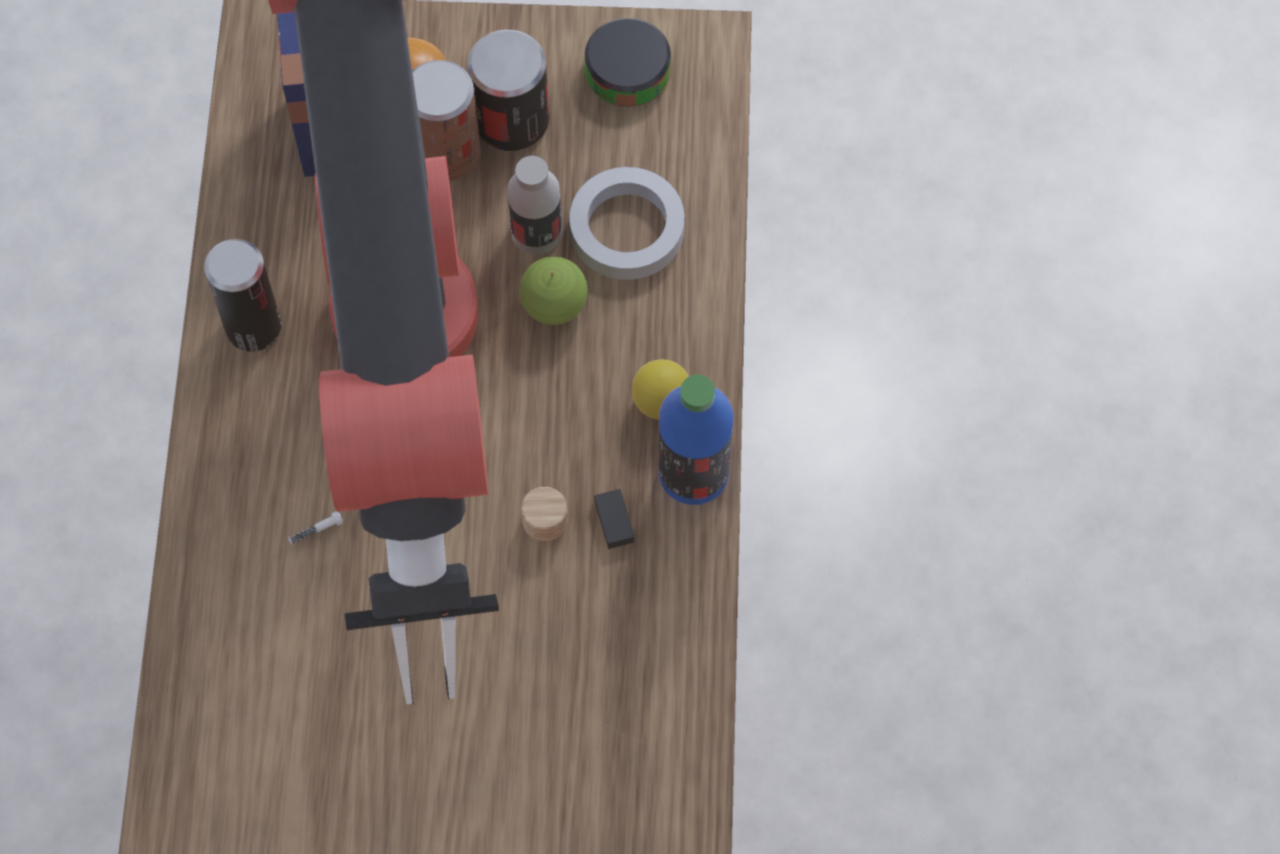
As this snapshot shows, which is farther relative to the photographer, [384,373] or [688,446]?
[688,446]

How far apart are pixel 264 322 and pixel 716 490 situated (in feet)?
1.463

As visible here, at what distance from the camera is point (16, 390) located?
10.422 feet

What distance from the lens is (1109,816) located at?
2957mm

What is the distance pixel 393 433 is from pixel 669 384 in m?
0.518

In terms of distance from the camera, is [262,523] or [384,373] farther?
[262,523]

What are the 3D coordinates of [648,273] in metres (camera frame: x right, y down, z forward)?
(0.008, -0.146, 2.429)

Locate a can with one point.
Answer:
(447, 115)

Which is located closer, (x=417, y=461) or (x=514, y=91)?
(x=417, y=461)

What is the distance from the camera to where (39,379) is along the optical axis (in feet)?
10.442

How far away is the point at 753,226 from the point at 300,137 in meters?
0.979

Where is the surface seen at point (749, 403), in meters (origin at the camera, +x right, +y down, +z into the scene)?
(0.136, -0.029, 3.169)

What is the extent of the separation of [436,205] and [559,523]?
0.313 meters

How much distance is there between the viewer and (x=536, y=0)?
340.8cm

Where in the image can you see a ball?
(656, 385)

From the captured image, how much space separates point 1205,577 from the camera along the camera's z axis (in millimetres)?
3076

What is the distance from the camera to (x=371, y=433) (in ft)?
6.087

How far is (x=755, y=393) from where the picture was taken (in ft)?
10.416

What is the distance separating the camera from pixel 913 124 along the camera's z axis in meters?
3.330
